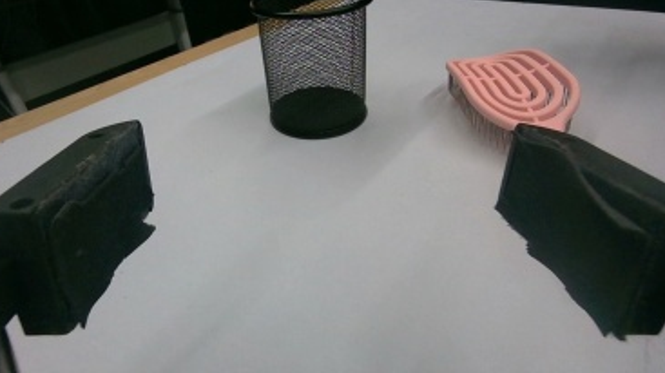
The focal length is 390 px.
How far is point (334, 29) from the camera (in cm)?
26.6
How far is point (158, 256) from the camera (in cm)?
22.1
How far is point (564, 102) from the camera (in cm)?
26.4
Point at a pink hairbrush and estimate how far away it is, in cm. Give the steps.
Pixel: (517, 89)
Edges: (452, 93), (581, 89)
Apparent size = √((581 - 452)² + (93 - 89)²) = 129 px
Physical size ≈ 9.8 cm
Distance from the camera = focal length × physical size / apparent size = 390 × 9.8 / 129 = 29.6 cm
